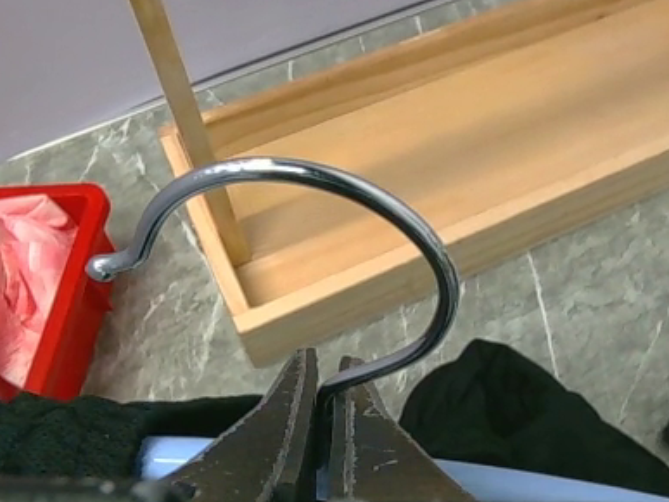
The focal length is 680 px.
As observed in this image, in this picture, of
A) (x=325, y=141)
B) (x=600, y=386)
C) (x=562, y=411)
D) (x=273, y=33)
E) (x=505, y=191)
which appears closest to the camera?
(x=562, y=411)

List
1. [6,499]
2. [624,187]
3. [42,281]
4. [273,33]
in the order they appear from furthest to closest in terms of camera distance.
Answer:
[273,33] > [624,187] > [42,281] > [6,499]

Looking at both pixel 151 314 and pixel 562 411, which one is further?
pixel 151 314

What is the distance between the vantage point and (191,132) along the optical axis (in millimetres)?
454

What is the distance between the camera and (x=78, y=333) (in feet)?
1.65

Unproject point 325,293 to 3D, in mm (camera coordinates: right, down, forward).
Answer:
(-6, 30, 477)

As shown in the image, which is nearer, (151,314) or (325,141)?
(151,314)

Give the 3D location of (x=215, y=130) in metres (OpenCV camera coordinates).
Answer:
(-0.106, -0.107, 0.618)

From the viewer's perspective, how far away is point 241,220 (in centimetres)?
59.0

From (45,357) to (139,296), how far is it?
12.5 centimetres

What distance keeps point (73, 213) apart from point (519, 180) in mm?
367

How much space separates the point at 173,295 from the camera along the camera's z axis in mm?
558

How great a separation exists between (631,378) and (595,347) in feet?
0.11

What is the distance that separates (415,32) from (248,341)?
0.43 m

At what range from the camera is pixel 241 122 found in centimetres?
62.3

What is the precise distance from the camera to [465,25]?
65.5 centimetres

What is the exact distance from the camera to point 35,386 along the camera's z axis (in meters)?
0.43

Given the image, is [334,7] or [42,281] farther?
[334,7]

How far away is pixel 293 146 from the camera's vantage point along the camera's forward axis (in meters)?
0.64

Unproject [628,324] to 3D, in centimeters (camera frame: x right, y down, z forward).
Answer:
(21.7, 5.4, 48.7)

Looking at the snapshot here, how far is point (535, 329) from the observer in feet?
1.63

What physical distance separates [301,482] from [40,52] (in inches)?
25.99

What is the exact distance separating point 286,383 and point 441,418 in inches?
11.37
